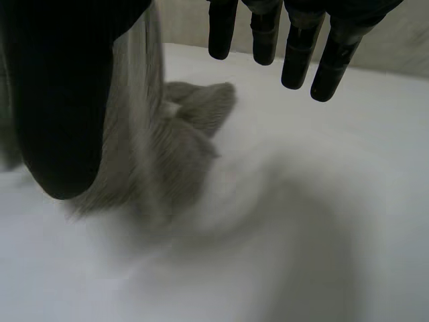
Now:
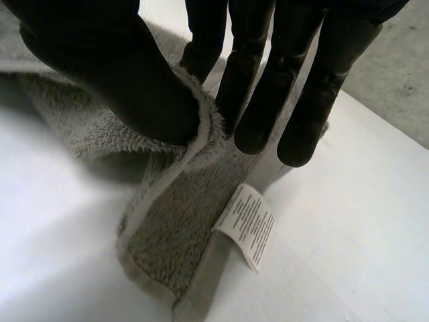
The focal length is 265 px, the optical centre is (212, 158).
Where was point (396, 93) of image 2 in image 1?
[407, 46]
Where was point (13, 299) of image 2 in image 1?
out of view
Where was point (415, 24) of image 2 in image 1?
out of view
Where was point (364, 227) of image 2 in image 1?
out of view
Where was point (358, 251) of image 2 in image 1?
out of view
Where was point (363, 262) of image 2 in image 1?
out of view
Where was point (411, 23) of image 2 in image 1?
out of view
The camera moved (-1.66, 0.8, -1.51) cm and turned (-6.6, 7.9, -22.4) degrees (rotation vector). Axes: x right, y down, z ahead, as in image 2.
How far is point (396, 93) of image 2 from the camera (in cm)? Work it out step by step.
Same point in image 1: (407, 46)
Lens distortion: small
Without the rotation = (407, 46) rotated by (6.6, -7.9, 22.4) degrees = (393, 95)
Disparity in x = 393 - 396 = -3 px, too small to triangulate
Depth ≈ 56.8 cm
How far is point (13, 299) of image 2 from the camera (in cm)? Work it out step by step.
Same point in image 1: out of view, so can't triangulate
Depth ≈ 10.9 cm
